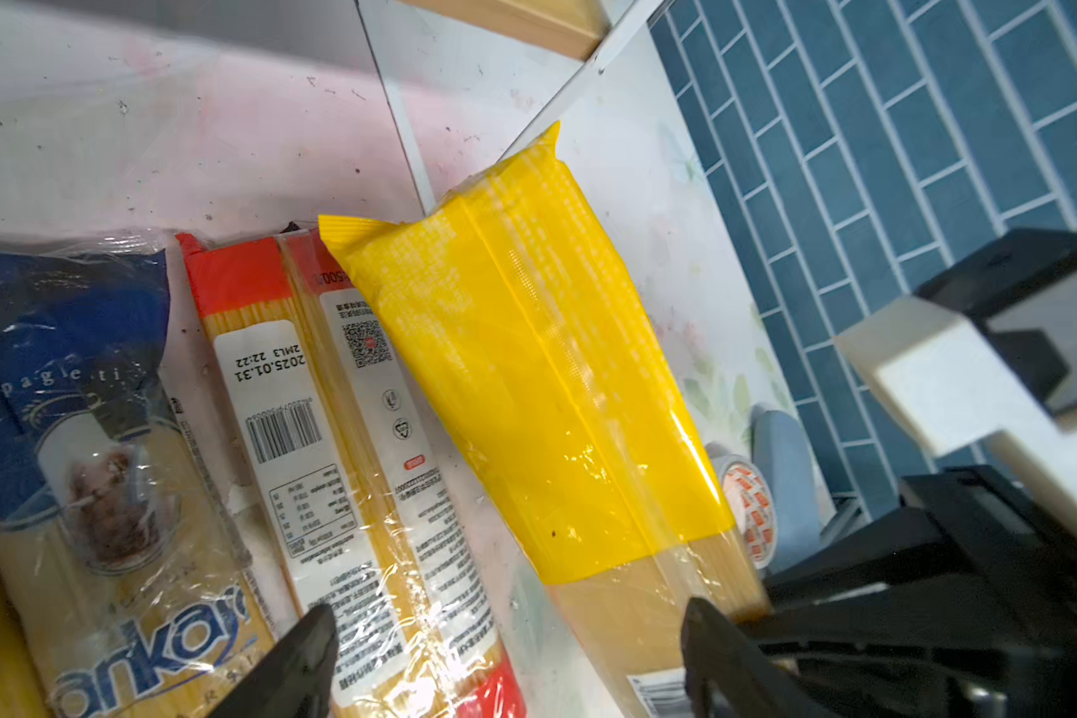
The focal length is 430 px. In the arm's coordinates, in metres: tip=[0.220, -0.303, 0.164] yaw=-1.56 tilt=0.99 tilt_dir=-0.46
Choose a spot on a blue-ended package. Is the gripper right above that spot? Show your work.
Blue-ended package: at (37, 331)
Spot straight below the gripper: (350, 572)
Gap right in the picture ≈ -0.121 m
Gap up in the picture ≈ 0.078 m
Picture right, in the arm's axes = (cos(yaw), sin(yaw)) = (cos(-1.56), sin(-1.56)) = (0.011, -1.000)
Picture up, in the arm's axes = (-sin(yaw), cos(yaw)) = (1.000, 0.011)
Move = gap right · picture right + gap up · picture up = -0.121 · (0.011, -1.000) + 0.078 · (1.000, 0.011) = (0.077, 0.122) m
Target = tip + move = (0.220, -0.303) + (0.077, 0.122) = (0.297, -0.181) m
Distance to move = √(0.077² + 0.122²) = 0.144 m
Lined up (within 0.02 m)? 0.144 ≥ 0.02, so no
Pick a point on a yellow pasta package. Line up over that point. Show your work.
Yellow pasta package: at (495, 286)
Spot straight below the gripper: (350, 572)
Gap right in the picture ≈ 0.001 m
Gap up in the picture ≈ 0.080 m
Picture right, in the arm's axes = (cos(yaw), sin(yaw)) = (cos(-1.56), sin(-1.56)) = (0.011, -1.000)
Picture up, in the arm's axes = (-sin(yaw), cos(yaw)) = (1.000, 0.011)
Move = gap right · picture right + gap up · picture up = 0.001 · (0.011, -1.000) + 0.080 · (1.000, 0.011) = (0.080, 0.000) m
Target = tip + move = (0.220, -0.303) + (0.080, 0.000) = (0.300, -0.303) m
Distance to move = √(0.080² + 0.000²) = 0.080 m
Lined up before moving (within 0.02 m)? 0.080 ≥ 0.02, so no
